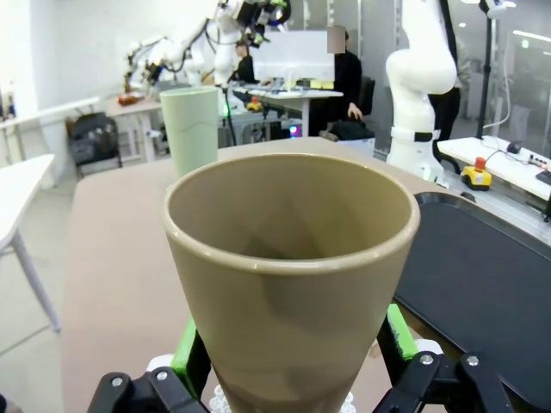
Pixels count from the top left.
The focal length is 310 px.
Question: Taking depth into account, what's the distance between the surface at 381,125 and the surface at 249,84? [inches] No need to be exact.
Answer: 70 in

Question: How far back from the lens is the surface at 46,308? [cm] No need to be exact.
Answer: 66 cm

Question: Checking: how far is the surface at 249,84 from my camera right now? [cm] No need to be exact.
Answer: 259 cm

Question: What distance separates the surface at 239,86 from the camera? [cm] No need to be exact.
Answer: 253 cm

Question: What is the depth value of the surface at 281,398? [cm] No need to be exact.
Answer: 10 cm

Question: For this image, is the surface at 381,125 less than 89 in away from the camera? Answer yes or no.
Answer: no

